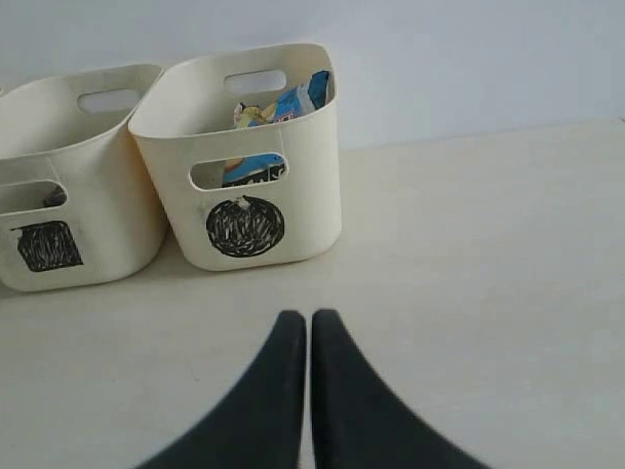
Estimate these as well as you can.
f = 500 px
closest to lens, point (590, 338) or point (474, 168):
point (590, 338)
closest between point (517, 443) and point (390, 124):
point (517, 443)
point (340, 130) / point (390, 124) distance (inches):
2.5
